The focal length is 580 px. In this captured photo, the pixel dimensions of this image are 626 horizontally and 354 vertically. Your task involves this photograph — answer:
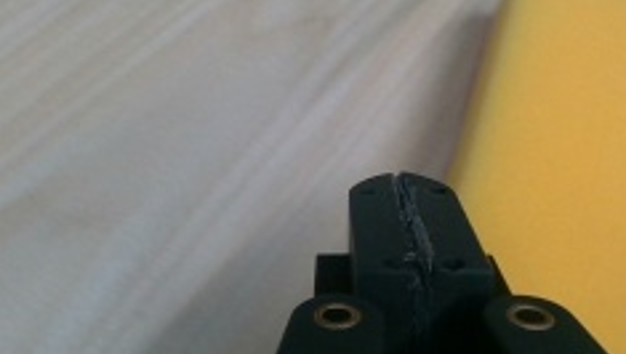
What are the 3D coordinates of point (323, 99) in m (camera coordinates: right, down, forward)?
(0.003, -0.021, 0.156)

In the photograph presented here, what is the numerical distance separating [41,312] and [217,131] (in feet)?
0.19

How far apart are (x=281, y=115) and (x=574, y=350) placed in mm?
104

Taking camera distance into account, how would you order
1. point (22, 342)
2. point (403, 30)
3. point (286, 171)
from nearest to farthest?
point (22, 342) → point (286, 171) → point (403, 30)

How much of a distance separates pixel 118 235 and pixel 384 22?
94 mm

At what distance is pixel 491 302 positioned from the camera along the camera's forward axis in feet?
0.24

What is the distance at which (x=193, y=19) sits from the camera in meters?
0.16

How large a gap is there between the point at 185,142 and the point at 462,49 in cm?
8.3

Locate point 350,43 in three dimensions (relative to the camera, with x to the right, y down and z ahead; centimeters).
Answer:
(1.1, -3.8, 16.5)

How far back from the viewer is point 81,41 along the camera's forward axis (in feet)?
0.52

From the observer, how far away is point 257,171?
14.7 centimetres

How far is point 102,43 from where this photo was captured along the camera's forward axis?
0.16 m

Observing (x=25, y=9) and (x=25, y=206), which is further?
(x=25, y=9)

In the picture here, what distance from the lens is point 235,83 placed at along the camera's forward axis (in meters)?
0.16

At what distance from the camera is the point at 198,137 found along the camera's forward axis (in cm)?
14.9

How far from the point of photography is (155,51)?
159 mm

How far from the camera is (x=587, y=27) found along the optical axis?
14.3 cm

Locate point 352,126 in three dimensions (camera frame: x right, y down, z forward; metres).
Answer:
(0.011, -0.013, 0.154)

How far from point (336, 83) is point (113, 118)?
59mm

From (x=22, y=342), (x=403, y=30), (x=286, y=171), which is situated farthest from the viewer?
(x=403, y=30)

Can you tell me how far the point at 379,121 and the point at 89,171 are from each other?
0.244 ft

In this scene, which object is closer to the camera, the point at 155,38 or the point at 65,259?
the point at 65,259
